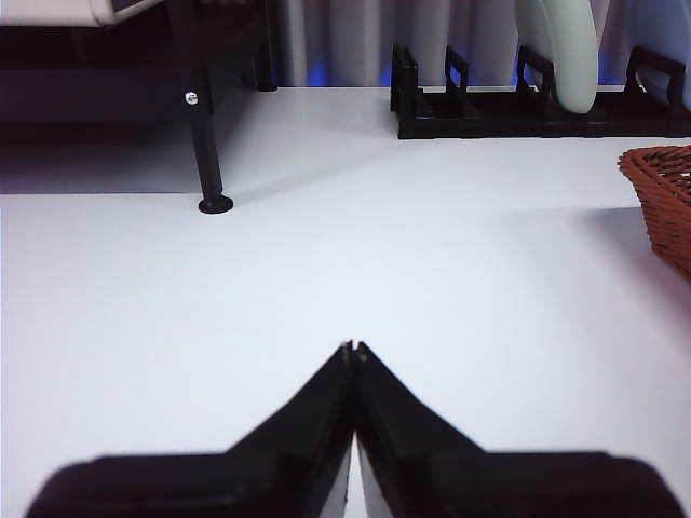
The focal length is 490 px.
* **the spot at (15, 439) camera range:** 9.1 in
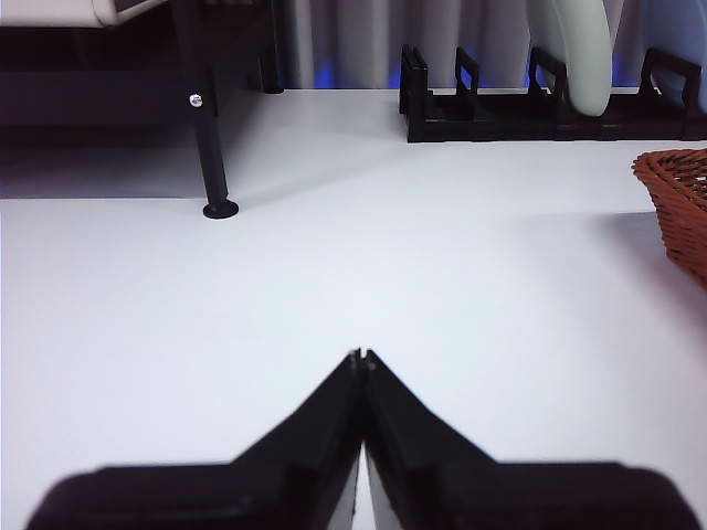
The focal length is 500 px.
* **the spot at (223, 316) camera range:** 12.2 in
